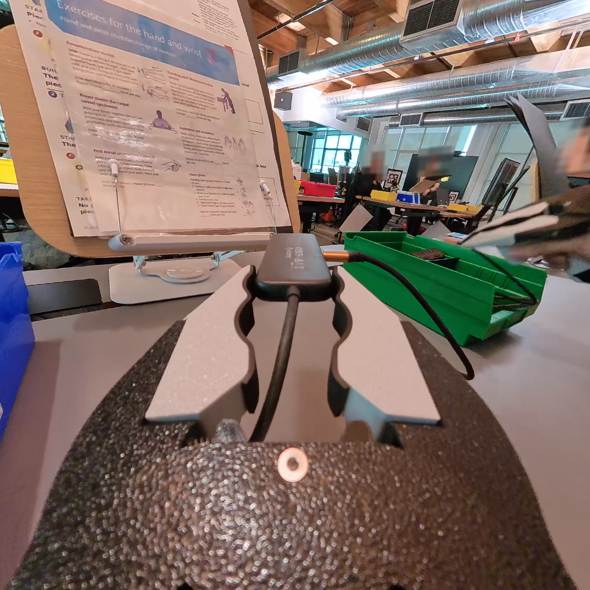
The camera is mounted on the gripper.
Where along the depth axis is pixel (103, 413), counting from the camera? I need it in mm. 63
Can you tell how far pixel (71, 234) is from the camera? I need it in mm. 254
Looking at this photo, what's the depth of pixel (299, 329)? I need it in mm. 347
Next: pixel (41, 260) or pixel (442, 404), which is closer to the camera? pixel (442, 404)
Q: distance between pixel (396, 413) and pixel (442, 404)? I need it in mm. 13
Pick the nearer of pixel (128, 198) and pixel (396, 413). pixel (396, 413)
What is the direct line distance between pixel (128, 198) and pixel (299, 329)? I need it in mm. 261
